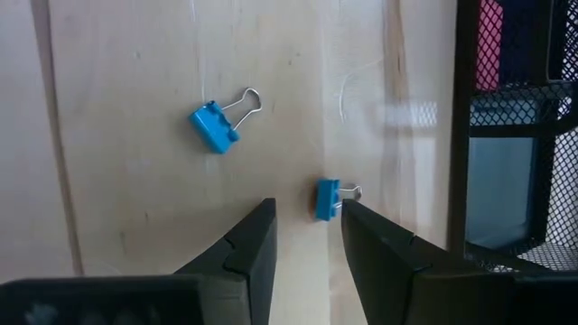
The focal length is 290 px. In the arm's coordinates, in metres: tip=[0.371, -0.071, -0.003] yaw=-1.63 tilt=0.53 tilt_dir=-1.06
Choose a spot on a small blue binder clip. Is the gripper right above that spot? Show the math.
Small blue binder clip: pixel (326, 199)
Spot straight below the gripper: (305, 206)
Offset right in the picture ≈ 0.006 m
Offset up in the picture ≈ 0.003 m
Picture right, in the arm's axes = (cos(yaw), sin(yaw)) = (cos(-1.63), sin(-1.63)) = (-0.059, -0.998)
Picture up, in the arm's axes = (-sin(yaw), cos(yaw)) = (0.998, -0.059)
Move = offset right × picture right + offset up × picture up = 0.006 × (-0.059, -0.998) + 0.003 × (0.998, -0.059) = (0.003, -0.006) m
New position = tip + move = (0.371, -0.071) + (0.003, -0.006) = (0.374, -0.077) m
Length of the move = √(0.003² + (-0.006)²) = 0.007 m
Lined up (within 0.02 m)? 0.007 < 0.02, so yes
